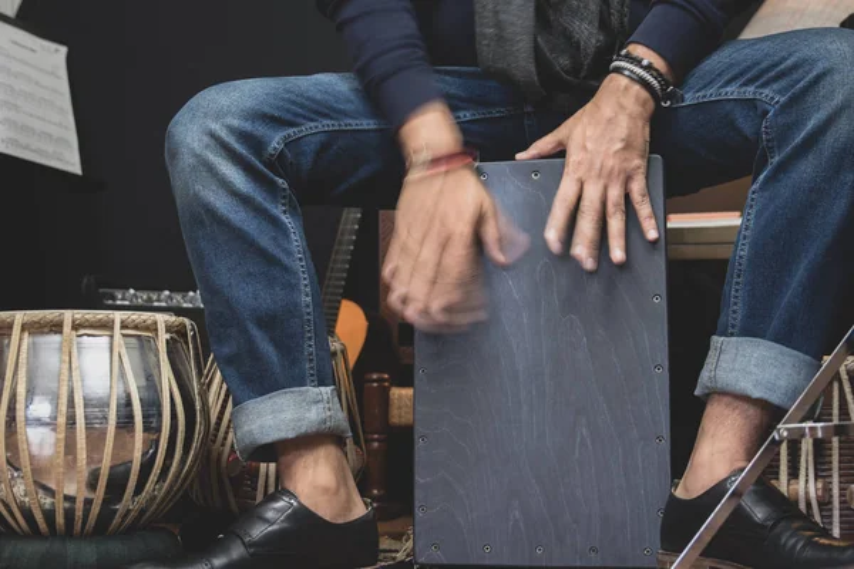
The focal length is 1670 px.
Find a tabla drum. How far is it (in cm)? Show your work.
Location: (259, 475)
Endpoints: (191, 487), (353, 386)
Apparent size = √((353 − 191)² + (487 − 386)²) = 191 px
Physical size ≈ 27.3 cm
Distance = focal length × physical size / apparent size = 1670 × 27.3 / 191 = 238.7 cm
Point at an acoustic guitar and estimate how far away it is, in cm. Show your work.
Location: (335, 289)
Endpoints: (345, 209), (350, 370)
Apparent size = √((350 − 345)² + (370 − 209)²) = 161 px
Physical size ≈ 32.1 cm
Distance = focal length × physical size / apparent size = 1670 × 32.1 / 161 = 333.0 cm
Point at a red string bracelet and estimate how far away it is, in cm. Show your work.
Location: (441, 162)
Endpoints: (407, 169), (476, 155)
Apparent size = √((476 − 407)² + (169 − 155)²) = 70 px
Physical size ≈ 7.6 cm
Distance = focal length × physical size / apparent size = 1670 × 7.6 / 70 = 181.3 cm
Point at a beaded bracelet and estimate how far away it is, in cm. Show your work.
Location: (646, 77)
Endpoints: (615, 56), (678, 100)
Apparent size = √((678 − 615)² + (100 − 56)²) = 77 px
Physical size ≈ 8.5 cm
Distance = focal length × physical size / apparent size = 1670 × 8.5 / 77 = 184.4 cm
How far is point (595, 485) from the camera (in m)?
1.870
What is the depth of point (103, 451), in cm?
202.8
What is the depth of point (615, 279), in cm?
186.0
